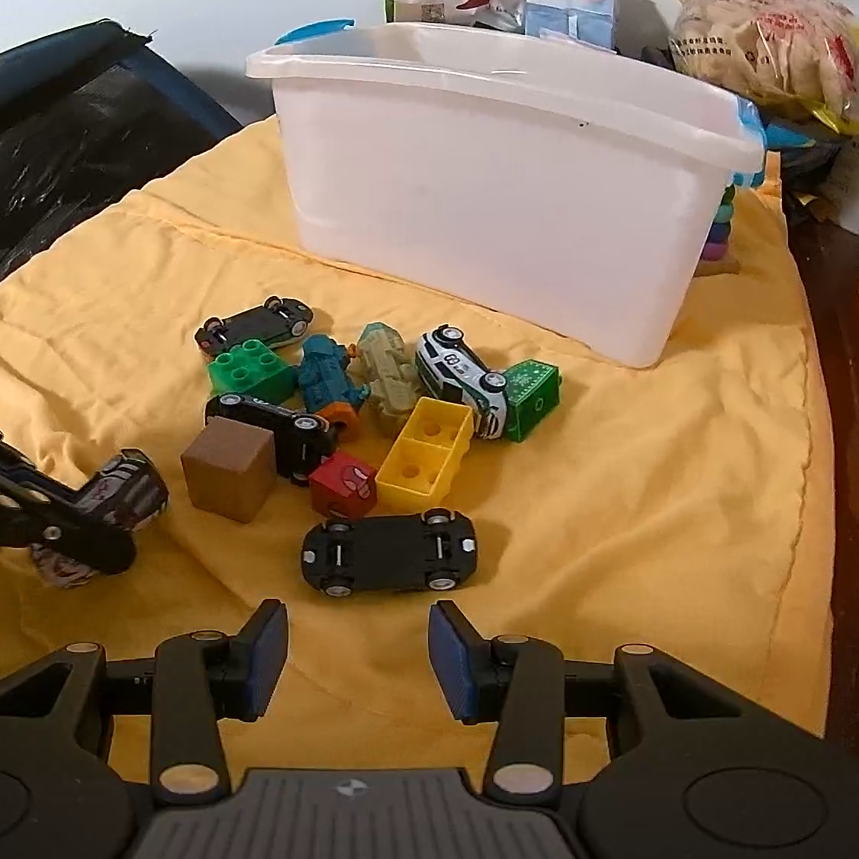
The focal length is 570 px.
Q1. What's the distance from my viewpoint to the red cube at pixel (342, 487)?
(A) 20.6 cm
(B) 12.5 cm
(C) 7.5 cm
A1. (A) 20.6 cm

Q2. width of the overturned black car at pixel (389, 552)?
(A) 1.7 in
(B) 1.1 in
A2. (B) 1.1 in

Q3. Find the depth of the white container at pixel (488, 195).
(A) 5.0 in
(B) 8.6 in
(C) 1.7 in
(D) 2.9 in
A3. (B) 8.6 in

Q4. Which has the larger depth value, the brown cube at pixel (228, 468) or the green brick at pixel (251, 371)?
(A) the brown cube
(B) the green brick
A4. (B) the green brick

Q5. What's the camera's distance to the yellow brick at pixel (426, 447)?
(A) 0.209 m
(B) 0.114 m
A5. (A) 0.209 m

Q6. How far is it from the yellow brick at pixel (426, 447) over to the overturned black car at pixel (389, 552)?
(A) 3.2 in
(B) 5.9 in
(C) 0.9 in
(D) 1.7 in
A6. (D) 1.7 in

